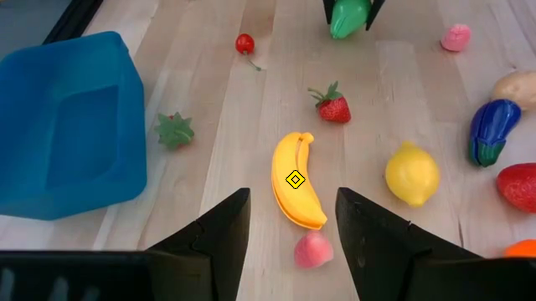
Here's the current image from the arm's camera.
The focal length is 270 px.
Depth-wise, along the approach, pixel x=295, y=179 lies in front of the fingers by 0.118 m.
